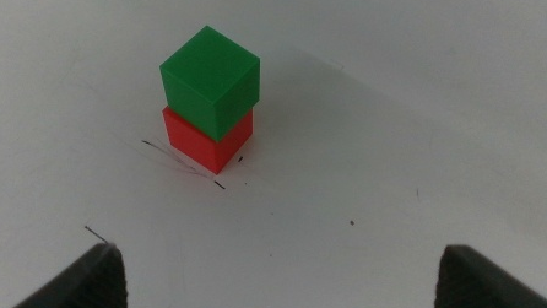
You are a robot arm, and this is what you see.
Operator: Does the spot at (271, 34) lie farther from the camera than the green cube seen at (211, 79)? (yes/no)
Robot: Yes.
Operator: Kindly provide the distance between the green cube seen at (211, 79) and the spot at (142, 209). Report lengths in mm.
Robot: 127 millimetres.
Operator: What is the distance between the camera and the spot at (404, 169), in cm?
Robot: 45 centimetres.
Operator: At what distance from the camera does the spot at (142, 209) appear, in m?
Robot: 0.43 metres.
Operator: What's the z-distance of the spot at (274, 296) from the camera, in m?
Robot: 0.40 metres.
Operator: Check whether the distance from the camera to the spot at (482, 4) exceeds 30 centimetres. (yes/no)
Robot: Yes.
